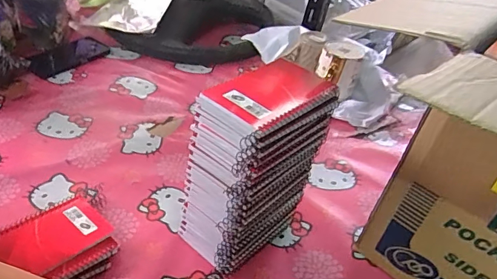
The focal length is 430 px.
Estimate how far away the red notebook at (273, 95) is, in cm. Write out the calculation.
Opposite edges: (209, 125), (318, 77)
Physical size ≈ 12.3 cm
Size in pixels = √((318 - 209)² + (125 - 77)²) = 119 px
Distance = focal length × physical size / size in pixels = 430 × 12.3 / 119 = 44.4 cm
